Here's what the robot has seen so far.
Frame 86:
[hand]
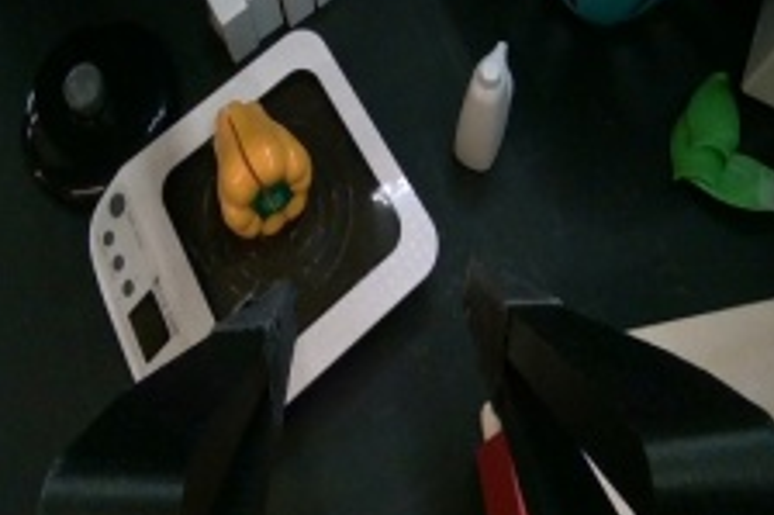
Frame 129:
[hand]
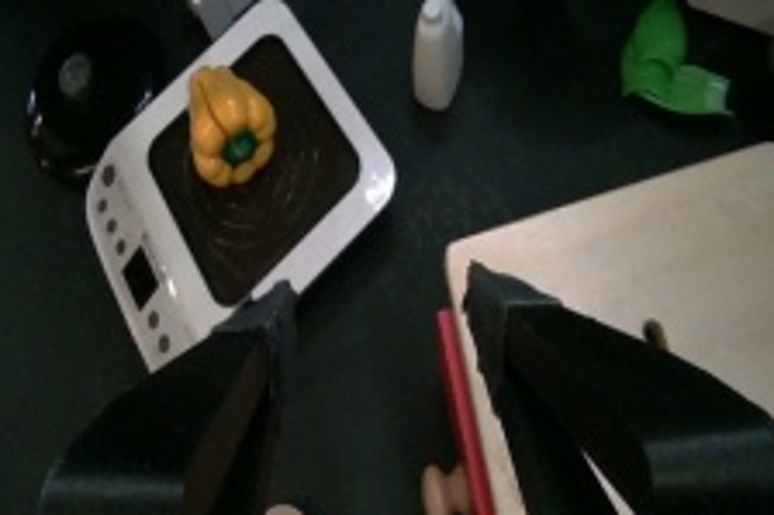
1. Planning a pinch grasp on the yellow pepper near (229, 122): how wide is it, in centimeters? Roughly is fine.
5 centimetres.
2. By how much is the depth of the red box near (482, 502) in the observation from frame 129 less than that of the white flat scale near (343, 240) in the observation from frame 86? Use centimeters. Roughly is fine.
9 centimetres.
